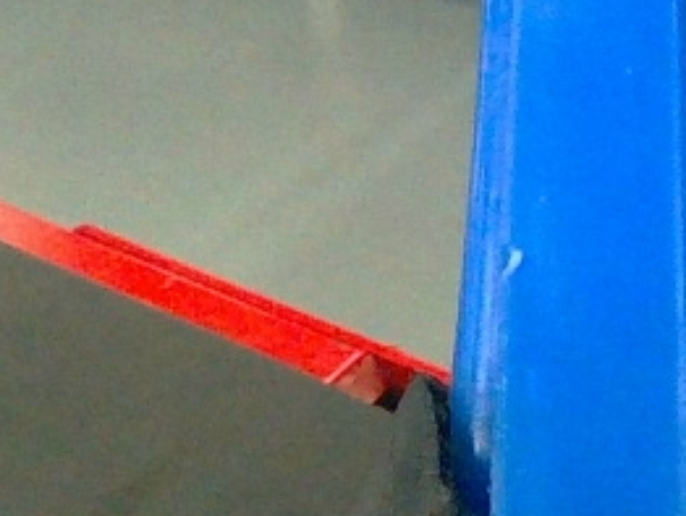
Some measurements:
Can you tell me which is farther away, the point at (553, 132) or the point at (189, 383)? The point at (189, 383) is deeper.
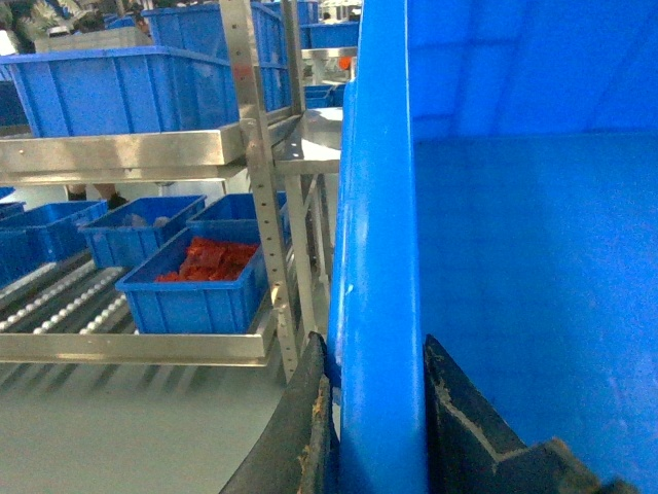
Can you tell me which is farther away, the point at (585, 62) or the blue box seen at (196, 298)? The blue box seen at (196, 298) is deeper.
